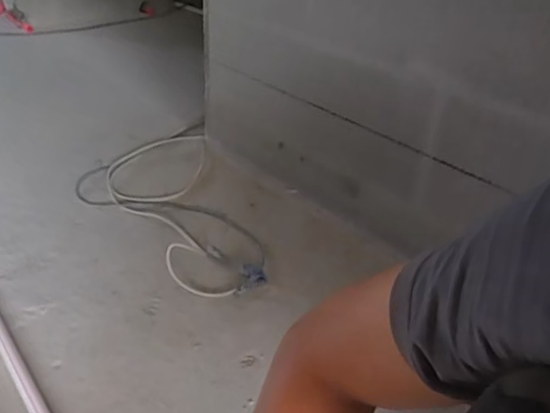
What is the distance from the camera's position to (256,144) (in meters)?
1.209

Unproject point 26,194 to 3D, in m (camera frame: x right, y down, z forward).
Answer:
(-0.515, -0.024, 1.160)

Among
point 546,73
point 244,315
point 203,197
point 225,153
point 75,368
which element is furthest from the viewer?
point 225,153

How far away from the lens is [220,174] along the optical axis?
1200 mm

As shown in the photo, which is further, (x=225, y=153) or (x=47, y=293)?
(x=225, y=153)

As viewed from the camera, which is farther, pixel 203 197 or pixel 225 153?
pixel 225 153

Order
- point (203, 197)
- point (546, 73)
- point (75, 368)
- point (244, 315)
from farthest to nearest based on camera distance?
point (203, 197) > point (244, 315) > point (75, 368) > point (546, 73)

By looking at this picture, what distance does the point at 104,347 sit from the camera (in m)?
0.797

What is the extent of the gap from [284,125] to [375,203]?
26.2 cm

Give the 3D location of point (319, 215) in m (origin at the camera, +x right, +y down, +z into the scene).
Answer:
(0.086, 0.018, 1.087)

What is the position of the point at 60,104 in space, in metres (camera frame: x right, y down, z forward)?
(-0.601, -0.286, 1.571)

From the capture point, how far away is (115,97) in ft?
5.492

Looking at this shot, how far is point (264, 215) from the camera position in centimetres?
110.7

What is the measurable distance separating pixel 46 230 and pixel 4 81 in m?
0.854

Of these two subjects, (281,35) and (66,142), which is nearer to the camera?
(281,35)

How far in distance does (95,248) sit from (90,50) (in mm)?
1101

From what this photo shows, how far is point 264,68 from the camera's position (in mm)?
1113

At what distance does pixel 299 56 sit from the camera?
3.458 ft

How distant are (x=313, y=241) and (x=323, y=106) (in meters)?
0.251

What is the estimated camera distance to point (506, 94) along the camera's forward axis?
28.95 inches

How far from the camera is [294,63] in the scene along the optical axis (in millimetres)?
1067

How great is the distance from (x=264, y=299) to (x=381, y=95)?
0.380 meters

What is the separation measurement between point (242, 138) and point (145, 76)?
689mm
